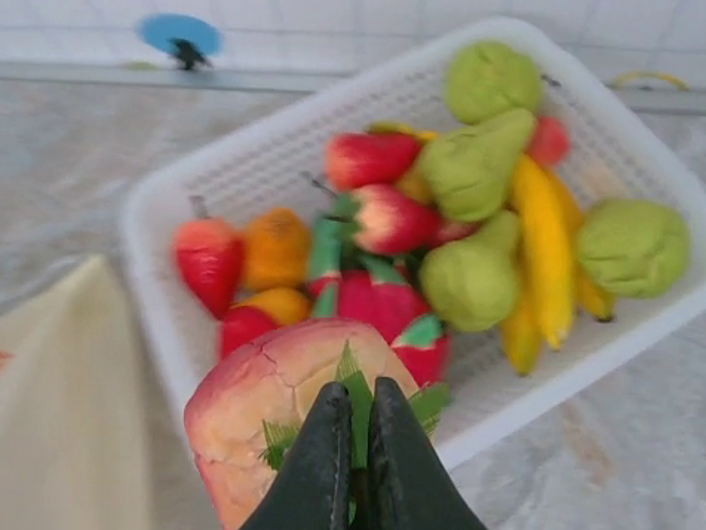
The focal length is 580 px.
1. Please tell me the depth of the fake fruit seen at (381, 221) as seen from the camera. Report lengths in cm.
39.4 centimeters from the camera.
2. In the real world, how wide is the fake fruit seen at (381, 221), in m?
0.044 meters
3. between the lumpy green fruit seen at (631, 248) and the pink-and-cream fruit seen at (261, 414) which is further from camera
The lumpy green fruit is more distant.
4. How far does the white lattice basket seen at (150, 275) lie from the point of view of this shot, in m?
Its depth is about 0.381 meters.
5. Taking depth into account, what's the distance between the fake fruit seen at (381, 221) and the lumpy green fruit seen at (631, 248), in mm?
Just about 157 millimeters.
